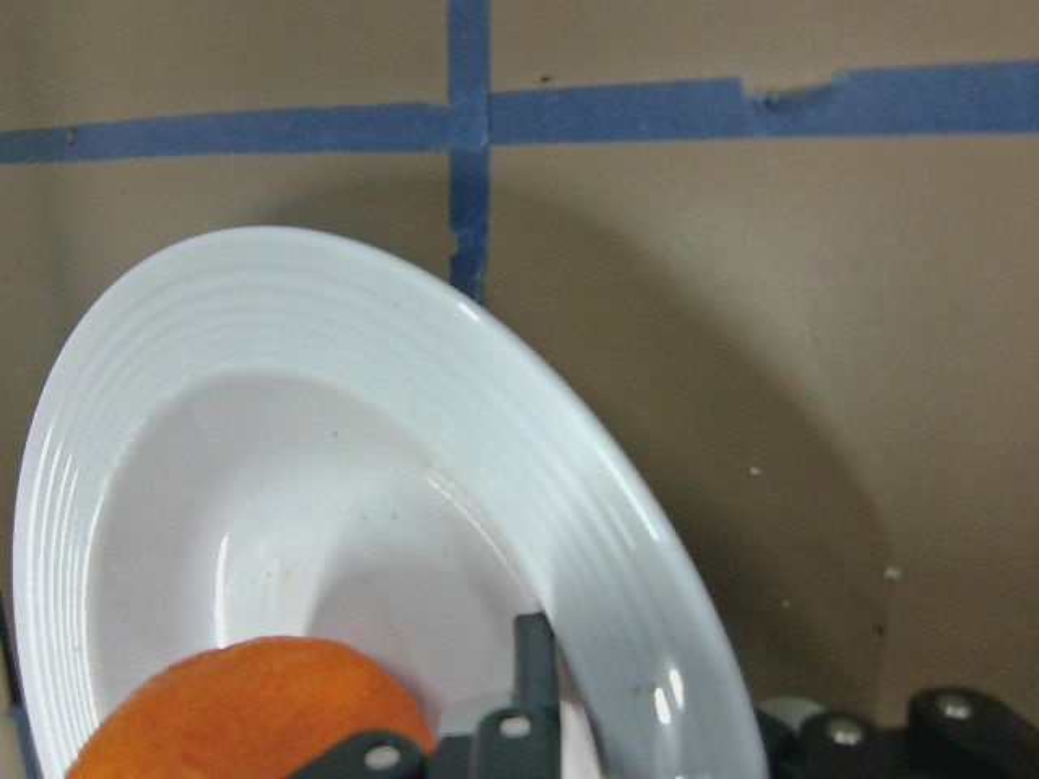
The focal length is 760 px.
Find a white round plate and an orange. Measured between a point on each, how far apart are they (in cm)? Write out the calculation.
White round plate: at (289, 437), depth ≈ 17.3 cm
Orange: at (250, 710), depth ≈ 15.8 cm
Offset in the image plane ≈ 5.7 cm
Depth offset = 17.3 − 15.8 = 1.5 cm
Total distance = √(offset in the image plane² + depth offset²) = √(5.7² + 1.5²) = 5.9 cm
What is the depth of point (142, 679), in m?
0.216
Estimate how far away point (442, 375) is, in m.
0.135
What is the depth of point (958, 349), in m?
0.118
